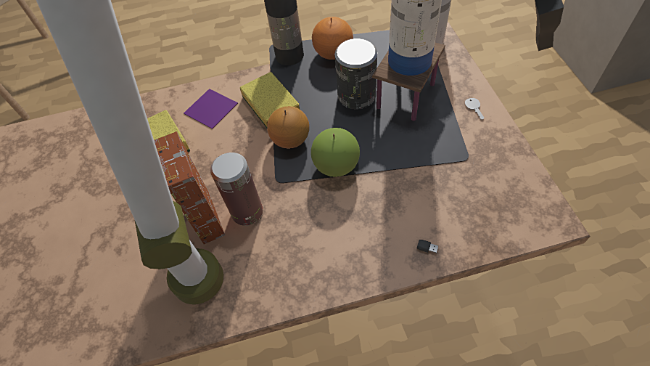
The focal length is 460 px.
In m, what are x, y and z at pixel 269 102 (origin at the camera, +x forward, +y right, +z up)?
(0.864, -0.104, 0.151)

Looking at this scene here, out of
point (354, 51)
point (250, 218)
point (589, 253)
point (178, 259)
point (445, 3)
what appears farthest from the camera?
point (589, 253)

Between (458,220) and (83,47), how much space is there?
1.895ft

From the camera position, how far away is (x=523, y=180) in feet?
2.509

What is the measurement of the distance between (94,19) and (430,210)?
561 millimetres

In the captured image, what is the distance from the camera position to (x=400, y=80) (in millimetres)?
783

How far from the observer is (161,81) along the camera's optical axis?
2.025 metres

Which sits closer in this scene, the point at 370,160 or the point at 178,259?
the point at 178,259

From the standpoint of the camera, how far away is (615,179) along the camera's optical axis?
1.594 meters

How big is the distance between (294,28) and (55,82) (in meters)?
1.656

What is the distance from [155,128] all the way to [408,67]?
18.27 inches

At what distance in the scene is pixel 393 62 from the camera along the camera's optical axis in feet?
2.578

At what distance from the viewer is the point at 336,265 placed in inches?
27.74

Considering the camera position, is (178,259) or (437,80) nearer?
(178,259)

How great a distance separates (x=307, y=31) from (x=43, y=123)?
144.1 centimetres

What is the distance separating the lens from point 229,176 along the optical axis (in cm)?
64.5

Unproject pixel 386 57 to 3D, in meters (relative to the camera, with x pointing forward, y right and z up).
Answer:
(0.817, 0.108, 0.221)

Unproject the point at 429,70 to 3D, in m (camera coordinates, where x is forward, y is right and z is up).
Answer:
(0.791, 0.180, 0.192)

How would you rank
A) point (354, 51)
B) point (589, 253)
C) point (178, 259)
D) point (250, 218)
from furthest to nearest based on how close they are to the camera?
point (589, 253) → point (354, 51) → point (250, 218) → point (178, 259)

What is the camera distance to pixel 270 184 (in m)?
0.795

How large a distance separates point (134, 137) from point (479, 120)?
0.627 m

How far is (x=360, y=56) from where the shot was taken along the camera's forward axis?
79.4cm

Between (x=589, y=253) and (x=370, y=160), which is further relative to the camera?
(x=589, y=253)
